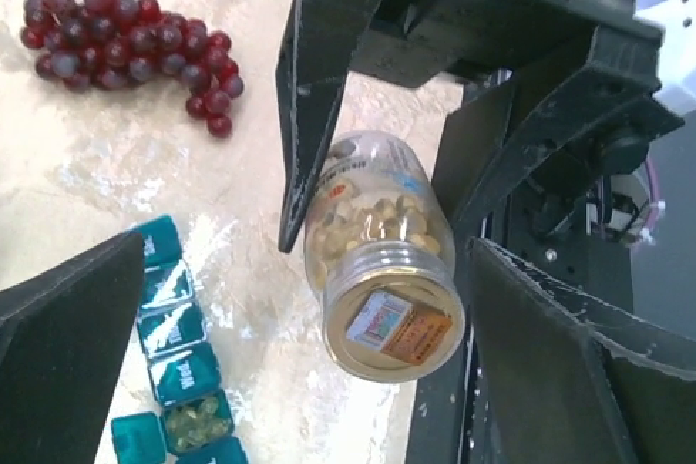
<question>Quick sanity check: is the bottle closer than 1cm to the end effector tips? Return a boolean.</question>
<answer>false</answer>
